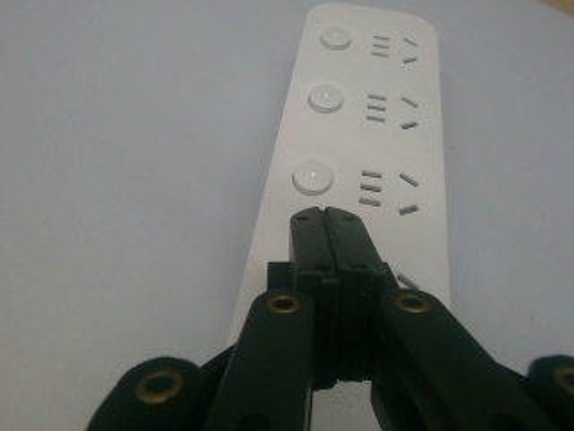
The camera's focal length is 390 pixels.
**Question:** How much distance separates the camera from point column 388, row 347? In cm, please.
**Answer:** Roughly 6.6 cm.

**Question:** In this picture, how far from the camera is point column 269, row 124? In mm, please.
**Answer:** Roughly 202 mm.

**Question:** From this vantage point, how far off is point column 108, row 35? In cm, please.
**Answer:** Roughly 22.9 cm.

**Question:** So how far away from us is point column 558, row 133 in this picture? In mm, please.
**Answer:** Roughly 216 mm.

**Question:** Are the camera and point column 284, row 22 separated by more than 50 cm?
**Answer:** No.

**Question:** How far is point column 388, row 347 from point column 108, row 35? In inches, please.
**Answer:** Roughly 9.5 in.

